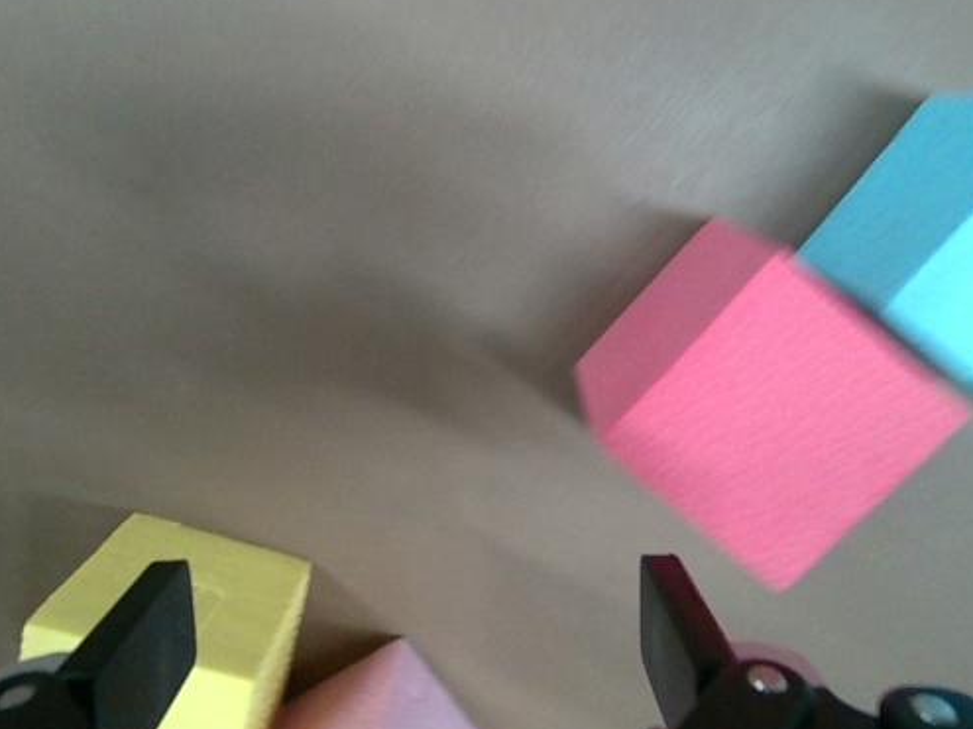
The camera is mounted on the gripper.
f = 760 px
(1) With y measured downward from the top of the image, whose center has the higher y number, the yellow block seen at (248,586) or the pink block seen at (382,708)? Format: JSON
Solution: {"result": "the pink block"}
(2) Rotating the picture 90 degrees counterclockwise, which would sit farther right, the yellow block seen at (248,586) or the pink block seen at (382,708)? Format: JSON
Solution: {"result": "the pink block"}
